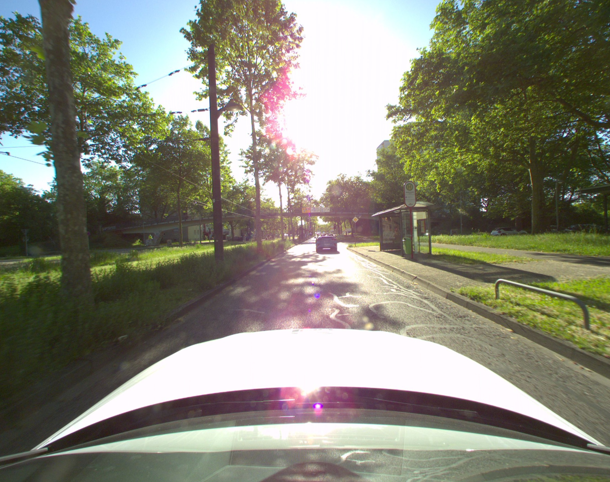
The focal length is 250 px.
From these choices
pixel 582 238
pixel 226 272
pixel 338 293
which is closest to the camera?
pixel 338 293

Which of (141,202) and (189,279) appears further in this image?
(141,202)

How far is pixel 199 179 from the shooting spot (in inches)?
1183

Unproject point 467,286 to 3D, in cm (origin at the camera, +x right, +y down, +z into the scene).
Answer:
(364, 99, 565)

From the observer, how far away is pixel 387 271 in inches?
382

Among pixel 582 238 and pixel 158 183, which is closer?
pixel 582 238

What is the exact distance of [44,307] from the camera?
8.78 feet

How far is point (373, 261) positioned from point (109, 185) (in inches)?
2361

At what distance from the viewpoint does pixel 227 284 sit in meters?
7.43

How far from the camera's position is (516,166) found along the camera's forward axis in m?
22.0

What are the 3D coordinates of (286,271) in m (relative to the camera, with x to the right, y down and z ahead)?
(-0.74, 1.19, 10.25)

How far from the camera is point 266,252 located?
52.1 ft

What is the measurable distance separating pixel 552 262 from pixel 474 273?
12.1 feet

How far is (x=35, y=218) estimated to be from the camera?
114ft

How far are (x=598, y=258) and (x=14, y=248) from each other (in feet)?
224

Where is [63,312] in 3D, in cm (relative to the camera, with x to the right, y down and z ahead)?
(-273, 79, 295)

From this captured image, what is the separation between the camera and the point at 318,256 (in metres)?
16.4

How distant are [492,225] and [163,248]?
54.0 meters

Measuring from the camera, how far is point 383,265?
11.0 m

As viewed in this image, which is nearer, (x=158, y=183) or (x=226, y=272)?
(x=226, y=272)

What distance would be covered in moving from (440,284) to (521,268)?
345 cm

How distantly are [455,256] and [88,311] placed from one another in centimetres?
1158

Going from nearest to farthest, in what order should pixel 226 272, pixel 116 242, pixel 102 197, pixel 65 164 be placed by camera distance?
pixel 65 164
pixel 226 272
pixel 116 242
pixel 102 197
